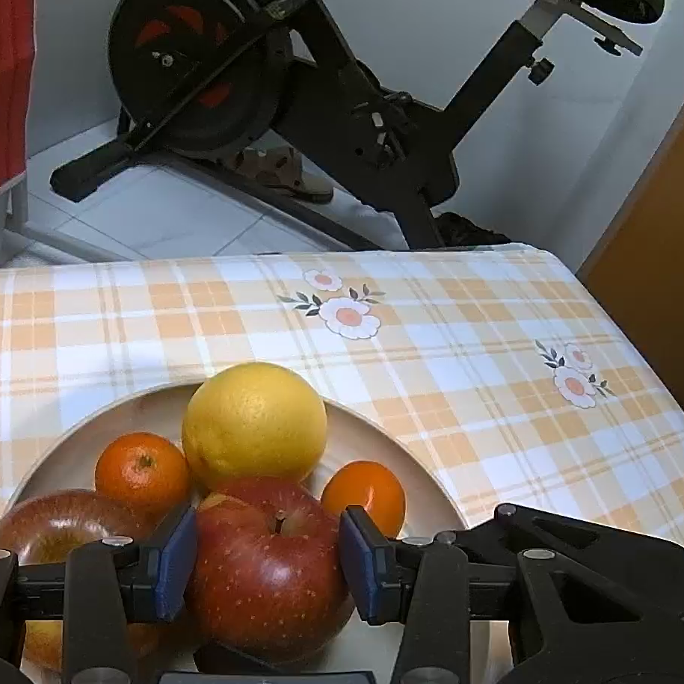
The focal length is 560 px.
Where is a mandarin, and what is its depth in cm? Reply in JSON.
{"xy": [143, 474], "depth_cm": 20.6}
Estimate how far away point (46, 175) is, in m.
1.18
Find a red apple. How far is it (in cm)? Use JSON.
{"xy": [267, 571], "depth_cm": 14.1}
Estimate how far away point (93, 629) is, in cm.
7.2
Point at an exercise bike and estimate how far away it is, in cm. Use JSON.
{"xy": [315, 81], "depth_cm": 98.9}
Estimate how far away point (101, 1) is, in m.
1.07
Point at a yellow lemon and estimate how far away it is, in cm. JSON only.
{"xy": [255, 421], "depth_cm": 20.4}
